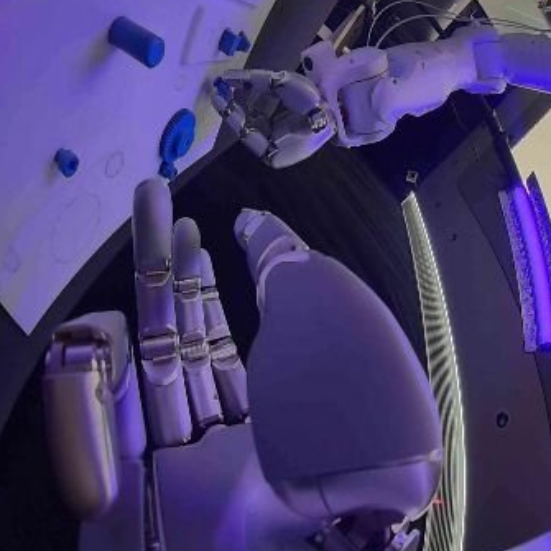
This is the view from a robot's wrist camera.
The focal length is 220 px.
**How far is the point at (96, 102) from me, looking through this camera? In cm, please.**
11.5 cm

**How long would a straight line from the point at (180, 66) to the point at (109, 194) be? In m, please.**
0.132 m

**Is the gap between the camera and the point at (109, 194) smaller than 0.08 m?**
no

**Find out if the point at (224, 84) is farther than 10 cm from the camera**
yes

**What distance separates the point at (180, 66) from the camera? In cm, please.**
18.0 cm

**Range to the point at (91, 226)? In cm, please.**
18.5 cm

